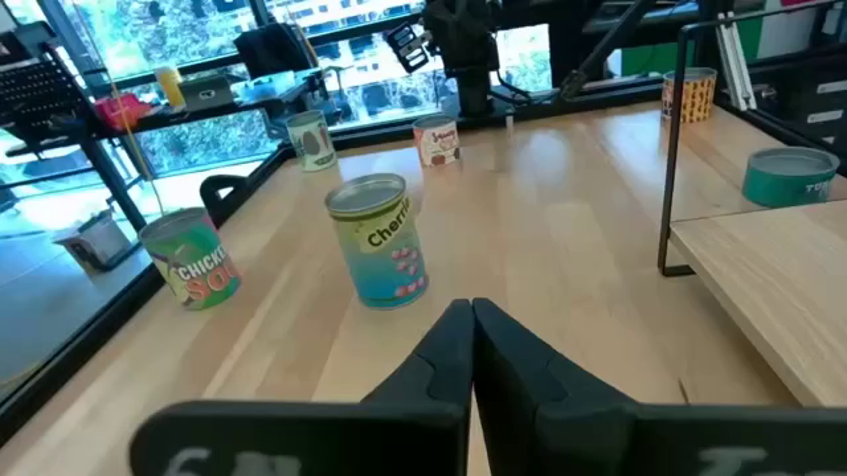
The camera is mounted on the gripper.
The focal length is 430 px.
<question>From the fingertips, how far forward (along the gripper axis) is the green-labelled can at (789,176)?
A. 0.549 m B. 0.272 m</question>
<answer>B.</answer>
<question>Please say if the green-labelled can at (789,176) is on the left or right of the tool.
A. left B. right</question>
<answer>B.</answer>
